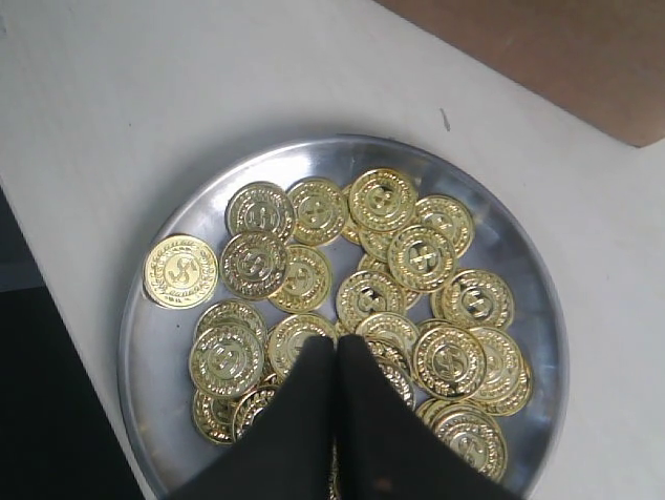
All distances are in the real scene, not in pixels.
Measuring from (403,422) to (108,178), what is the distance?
229mm

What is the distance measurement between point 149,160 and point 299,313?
11.1cm

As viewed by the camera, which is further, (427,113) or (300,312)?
(427,113)

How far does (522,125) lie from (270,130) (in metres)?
0.14

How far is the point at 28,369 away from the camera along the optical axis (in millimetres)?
242

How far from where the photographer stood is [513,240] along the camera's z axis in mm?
257

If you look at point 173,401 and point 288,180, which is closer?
point 173,401

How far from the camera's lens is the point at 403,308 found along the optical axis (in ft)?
0.82

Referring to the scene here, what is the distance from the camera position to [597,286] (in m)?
0.27

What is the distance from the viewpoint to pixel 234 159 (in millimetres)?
268

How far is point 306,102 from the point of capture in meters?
0.28

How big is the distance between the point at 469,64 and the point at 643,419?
0.656 feet

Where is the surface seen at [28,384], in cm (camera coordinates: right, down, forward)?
(-13.9, 6.1, 24.1)

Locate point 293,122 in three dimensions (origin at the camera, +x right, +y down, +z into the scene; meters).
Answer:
(-0.021, -0.068, 0.274)

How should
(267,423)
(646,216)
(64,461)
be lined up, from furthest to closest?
(646,216), (64,461), (267,423)

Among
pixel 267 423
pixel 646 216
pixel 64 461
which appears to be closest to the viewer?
pixel 267 423

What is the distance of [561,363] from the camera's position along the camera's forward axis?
0.25m

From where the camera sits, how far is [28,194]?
0.846 ft

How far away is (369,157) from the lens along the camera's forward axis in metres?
0.26

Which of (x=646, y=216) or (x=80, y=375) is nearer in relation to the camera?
(x=80, y=375)

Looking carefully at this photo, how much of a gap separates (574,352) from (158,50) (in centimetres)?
26.5

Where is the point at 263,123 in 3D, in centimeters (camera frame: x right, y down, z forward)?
(-3.7, -6.7, 27.3)

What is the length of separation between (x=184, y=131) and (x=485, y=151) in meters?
0.16
